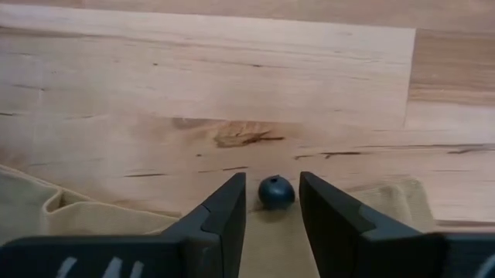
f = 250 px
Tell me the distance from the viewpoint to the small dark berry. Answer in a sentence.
The camera's distance to the small dark berry comes out to 4.2 inches.
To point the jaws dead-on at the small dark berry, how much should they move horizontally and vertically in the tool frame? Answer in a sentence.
In the wrist camera view, aligning the jaws with the small dark berry takes a move of 0.0 inches left and 0.1 inches down.
